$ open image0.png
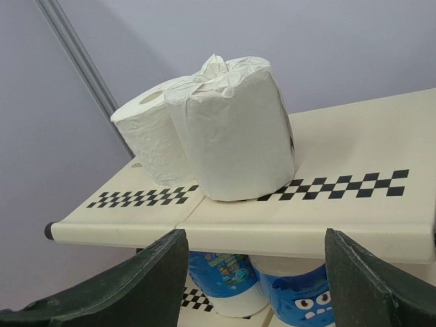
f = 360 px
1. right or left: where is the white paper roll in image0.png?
left
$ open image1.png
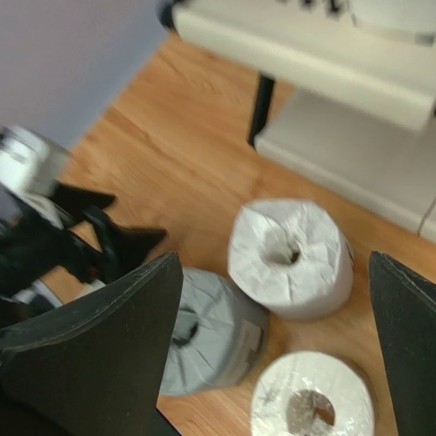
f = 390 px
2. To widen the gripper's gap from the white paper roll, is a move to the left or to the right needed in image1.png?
left
